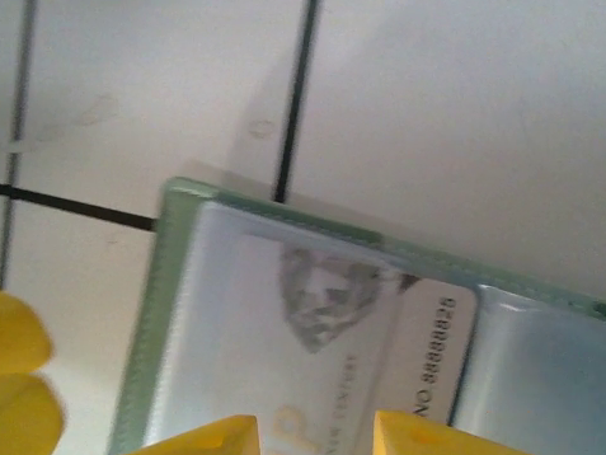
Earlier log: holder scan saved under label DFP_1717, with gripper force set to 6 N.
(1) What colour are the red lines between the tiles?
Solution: Black
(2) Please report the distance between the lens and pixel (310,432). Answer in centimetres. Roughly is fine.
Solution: 11 centimetres or so.
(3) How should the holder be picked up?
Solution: Grip it gently by its edge so the clear sleeves don't crease and the card doesn't slip out.
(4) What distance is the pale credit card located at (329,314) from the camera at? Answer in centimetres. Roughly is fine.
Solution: Around 11 centimetres.
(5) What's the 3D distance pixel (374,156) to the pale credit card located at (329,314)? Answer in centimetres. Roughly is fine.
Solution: Roughly 4 centimetres.
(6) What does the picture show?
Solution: A green-edged card holder with clear sleeves, one holding a pale card, lies on a white tiled surface with dark lines, with yellow gripper fingers at the edge of the view.
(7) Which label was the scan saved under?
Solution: The scan was saved under the label DFP_1717.
